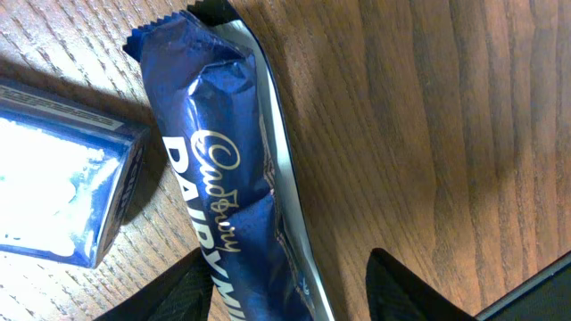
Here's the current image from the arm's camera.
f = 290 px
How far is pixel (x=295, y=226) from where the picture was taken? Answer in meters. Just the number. 0.107
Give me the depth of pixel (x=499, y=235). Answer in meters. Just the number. 0.138
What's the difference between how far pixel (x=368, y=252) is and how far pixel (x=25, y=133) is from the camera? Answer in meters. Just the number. 0.062
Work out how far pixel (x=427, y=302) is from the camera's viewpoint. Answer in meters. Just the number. 0.060
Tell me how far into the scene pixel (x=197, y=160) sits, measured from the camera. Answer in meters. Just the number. 0.065
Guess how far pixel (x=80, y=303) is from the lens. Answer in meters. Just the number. 0.100
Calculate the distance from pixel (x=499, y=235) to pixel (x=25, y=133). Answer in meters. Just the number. 0.180
